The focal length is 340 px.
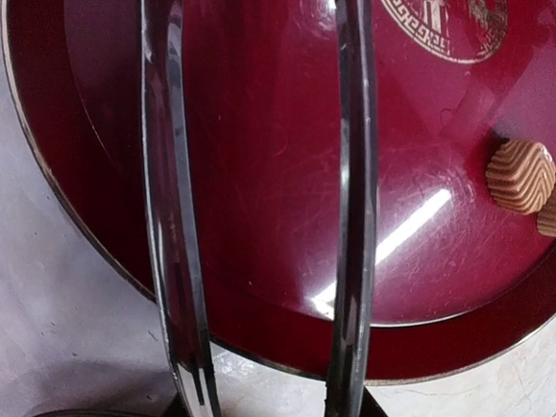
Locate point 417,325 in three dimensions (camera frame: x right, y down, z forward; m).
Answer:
(0.058, 0.048, 0.126)

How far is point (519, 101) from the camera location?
117 mm

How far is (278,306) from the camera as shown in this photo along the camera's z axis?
11.4cm

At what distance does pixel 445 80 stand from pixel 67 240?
5.77 inches

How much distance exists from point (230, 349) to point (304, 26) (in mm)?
101

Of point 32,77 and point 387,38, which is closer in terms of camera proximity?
point 32,77

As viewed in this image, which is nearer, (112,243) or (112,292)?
(112,243)

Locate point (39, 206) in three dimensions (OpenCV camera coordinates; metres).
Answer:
(-0.082, -0.001, 0.097)

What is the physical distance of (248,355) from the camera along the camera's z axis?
0.298 ft

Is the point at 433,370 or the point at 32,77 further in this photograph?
the point at 433,370

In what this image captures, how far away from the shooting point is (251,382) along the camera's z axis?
0.123 meters

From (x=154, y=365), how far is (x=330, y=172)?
97mm

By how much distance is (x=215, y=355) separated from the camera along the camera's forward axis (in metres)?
0.118

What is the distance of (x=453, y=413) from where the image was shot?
151 millimetres

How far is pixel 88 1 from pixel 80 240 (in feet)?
0.266

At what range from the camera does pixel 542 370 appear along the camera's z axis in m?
0.164

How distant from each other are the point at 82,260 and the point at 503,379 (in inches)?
8.92

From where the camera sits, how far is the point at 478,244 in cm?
12.5

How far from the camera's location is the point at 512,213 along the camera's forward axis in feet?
0.413

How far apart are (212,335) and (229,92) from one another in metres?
0.072

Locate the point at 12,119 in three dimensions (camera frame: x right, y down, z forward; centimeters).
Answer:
(-9.2, -3.1, 8.9)
